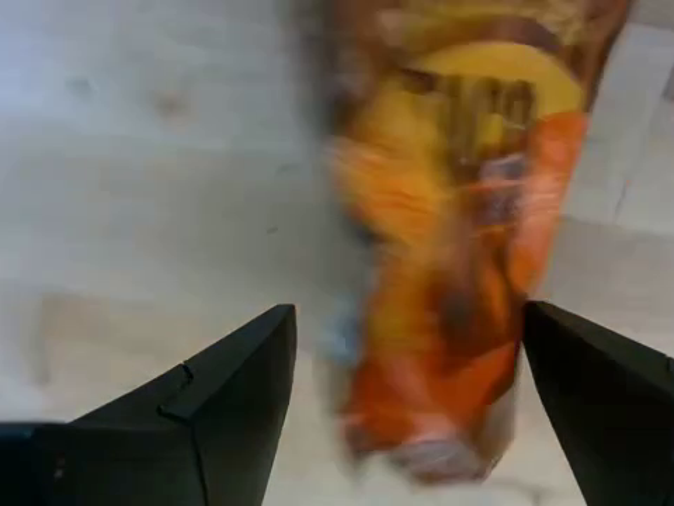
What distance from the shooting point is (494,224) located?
0.296 ft

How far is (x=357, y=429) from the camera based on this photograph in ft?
0.314

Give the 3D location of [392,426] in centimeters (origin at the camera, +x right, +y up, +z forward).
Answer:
(1.2, -3.6, 9.4)

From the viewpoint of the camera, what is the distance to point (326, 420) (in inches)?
5.48

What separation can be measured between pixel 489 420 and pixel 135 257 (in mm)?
96

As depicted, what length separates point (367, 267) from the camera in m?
0.118

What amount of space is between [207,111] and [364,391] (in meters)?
0.072

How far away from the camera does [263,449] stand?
0.278 feet

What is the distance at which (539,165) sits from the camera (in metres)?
0.089

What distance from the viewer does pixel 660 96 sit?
96 mm

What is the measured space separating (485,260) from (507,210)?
1.1 cm

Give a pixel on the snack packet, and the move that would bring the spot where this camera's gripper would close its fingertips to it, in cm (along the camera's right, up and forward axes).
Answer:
[457, 241], offset (0.4, 2.0, -1.7)

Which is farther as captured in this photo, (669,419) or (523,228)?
(523,228)

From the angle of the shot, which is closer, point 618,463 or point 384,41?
point 618,463

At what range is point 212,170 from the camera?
113 millimetres

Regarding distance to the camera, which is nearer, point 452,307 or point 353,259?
point 452,307

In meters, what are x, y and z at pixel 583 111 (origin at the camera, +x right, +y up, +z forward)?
(0.051, 0.030, 0.090)

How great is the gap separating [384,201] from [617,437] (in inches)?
2.29
